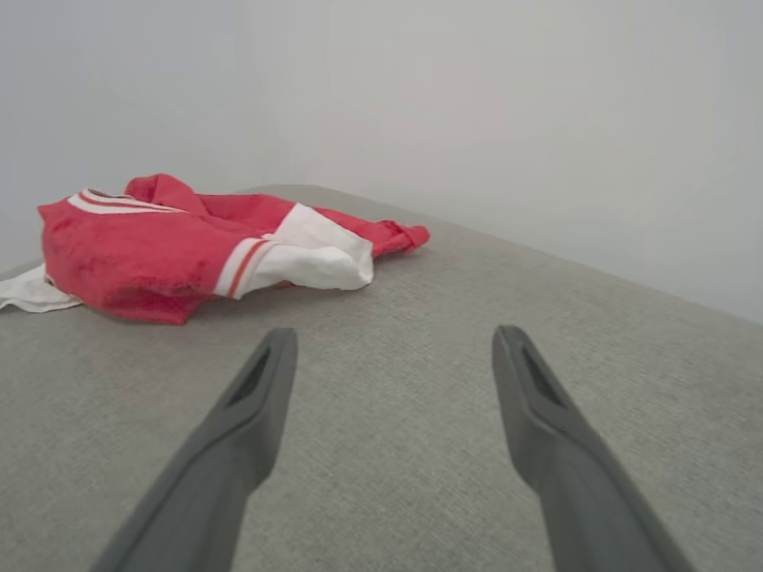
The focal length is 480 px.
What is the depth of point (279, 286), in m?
0.34
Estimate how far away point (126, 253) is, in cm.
29.4
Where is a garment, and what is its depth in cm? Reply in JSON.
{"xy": [171, 248], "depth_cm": 28.8}
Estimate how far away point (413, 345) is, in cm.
28.6
